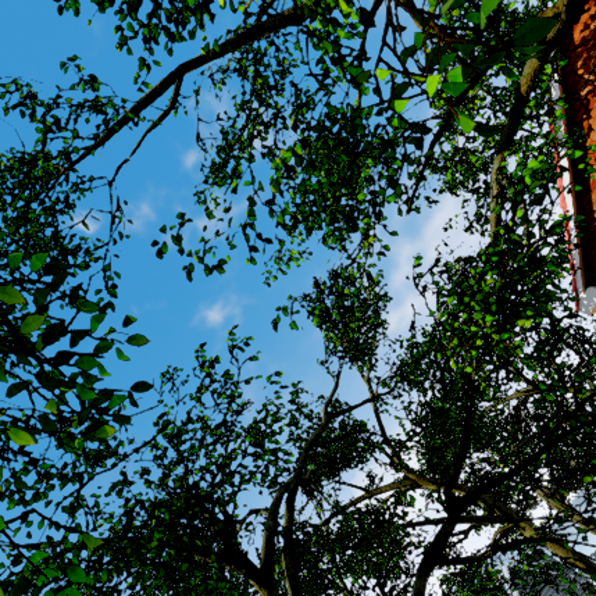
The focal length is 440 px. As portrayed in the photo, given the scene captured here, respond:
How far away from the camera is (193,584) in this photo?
525 cm

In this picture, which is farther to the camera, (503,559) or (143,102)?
(503,559)

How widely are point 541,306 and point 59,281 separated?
6.24 meters

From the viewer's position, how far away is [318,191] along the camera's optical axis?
4.63 meters

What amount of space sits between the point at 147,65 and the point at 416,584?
8068 millimetres

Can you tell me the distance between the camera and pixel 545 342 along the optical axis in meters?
26.7

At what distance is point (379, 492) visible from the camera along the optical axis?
18933 millimetres

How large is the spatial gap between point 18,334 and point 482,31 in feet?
30.6

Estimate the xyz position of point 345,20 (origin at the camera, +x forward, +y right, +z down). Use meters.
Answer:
(5.96, 0.49, -3.29)

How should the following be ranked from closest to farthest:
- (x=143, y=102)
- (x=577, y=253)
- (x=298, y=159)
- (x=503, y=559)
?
(x=298, y=159), (x=143, y=102), (x=577, y=253), (x=503, y=559)

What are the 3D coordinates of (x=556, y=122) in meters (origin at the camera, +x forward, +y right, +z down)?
(11.74, 5.78, -3.89)

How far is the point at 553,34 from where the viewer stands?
641 centimetres

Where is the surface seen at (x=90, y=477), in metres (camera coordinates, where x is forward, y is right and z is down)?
(5.21, -2.69, 2.32)

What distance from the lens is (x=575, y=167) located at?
1173 centimetres

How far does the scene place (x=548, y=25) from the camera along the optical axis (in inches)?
75.1

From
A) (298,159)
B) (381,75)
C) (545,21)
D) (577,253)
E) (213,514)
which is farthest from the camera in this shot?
(577,253)

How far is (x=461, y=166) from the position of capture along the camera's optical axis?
11840 mm

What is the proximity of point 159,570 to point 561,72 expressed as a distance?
13245 mm

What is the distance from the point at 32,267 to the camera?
2.04 meters

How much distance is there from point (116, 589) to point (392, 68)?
28.0 ft

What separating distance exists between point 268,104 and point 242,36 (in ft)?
9.25

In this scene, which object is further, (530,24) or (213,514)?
(213,514)

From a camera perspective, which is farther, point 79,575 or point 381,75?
point 381,75
